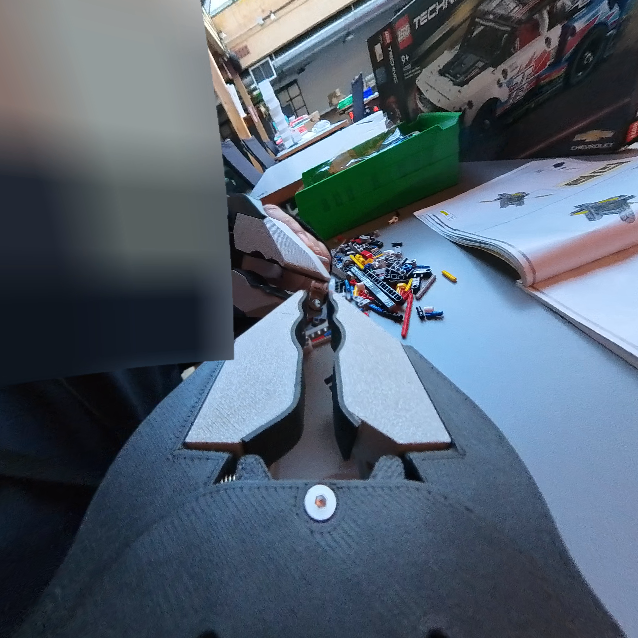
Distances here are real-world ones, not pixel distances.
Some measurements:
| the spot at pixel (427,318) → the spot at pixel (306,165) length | 85 centimeters |
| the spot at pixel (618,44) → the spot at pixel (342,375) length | 49 centimeters |
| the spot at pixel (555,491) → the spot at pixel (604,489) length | 2 centimeters |
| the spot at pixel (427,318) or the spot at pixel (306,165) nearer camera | The spot at pixel (427,318) |
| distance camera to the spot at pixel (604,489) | 13 centimeters |
